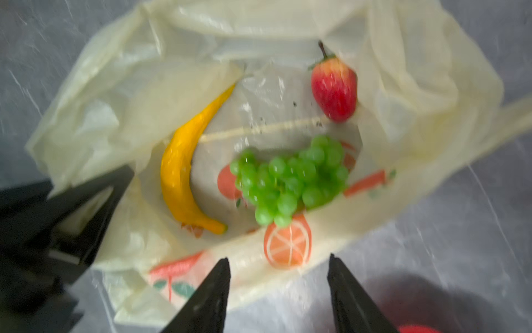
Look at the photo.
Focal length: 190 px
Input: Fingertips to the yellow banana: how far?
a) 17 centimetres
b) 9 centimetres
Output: a)
